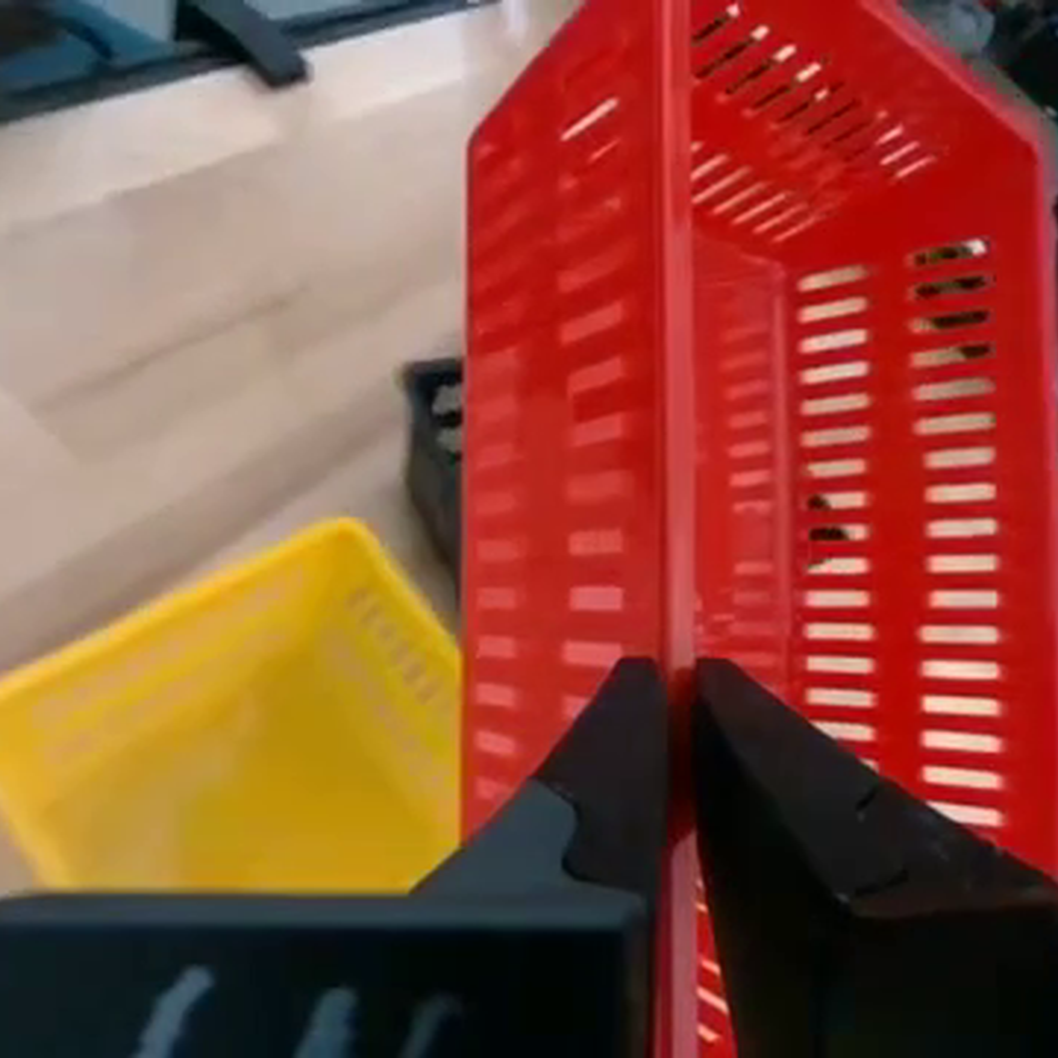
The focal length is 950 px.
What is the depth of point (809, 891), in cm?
6.2
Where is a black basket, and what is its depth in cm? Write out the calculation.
Position in the image: (433, 380)
Edges: (433, 362), (433, 542)
Size in the image = 542 - 362 = 180 px
Physical size: about 6.4 cm
Distance from the camera = focal length * physical size / size in the image = 950 * 6.4 / 180 = 33.8 cm
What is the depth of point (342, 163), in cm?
42.0
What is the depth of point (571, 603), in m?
0.123
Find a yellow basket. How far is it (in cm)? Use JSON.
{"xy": [216, 750], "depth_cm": 27.4}
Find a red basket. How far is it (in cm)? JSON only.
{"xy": [765, 454], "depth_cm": 20.0}
